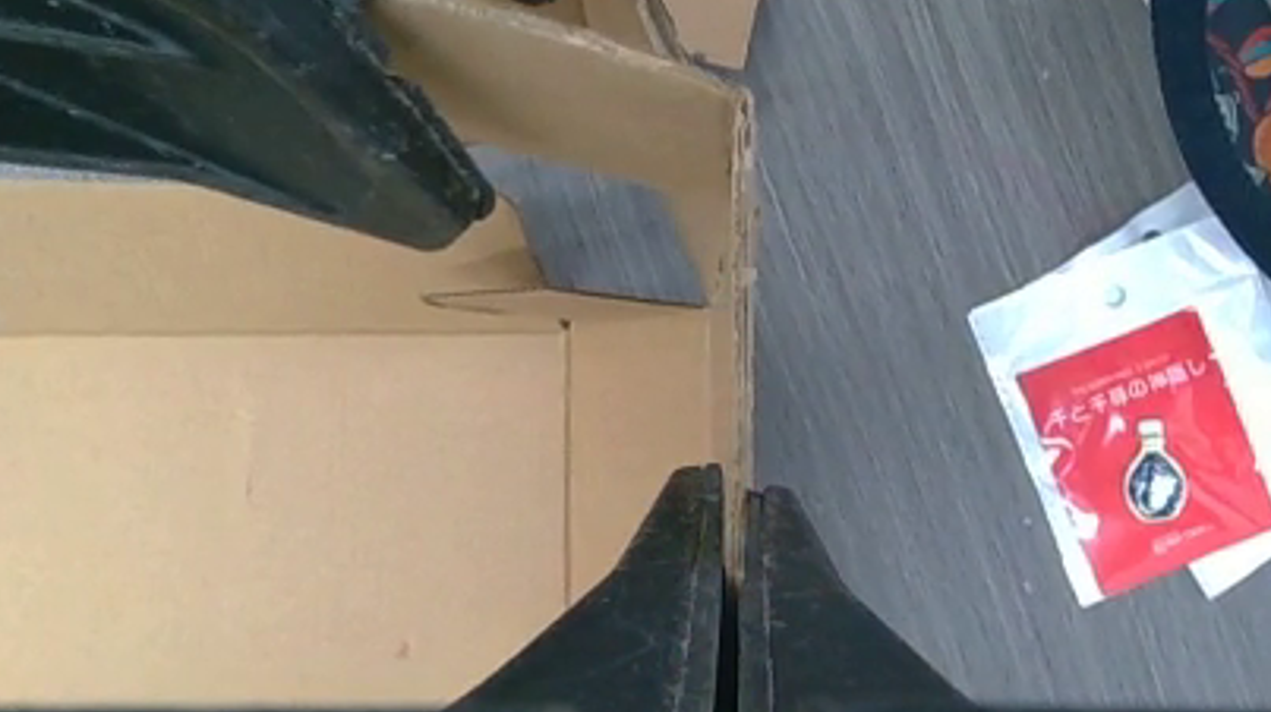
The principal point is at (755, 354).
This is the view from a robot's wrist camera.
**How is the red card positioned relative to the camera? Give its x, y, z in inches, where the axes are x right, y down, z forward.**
[5.1, 0.9, 16.2]

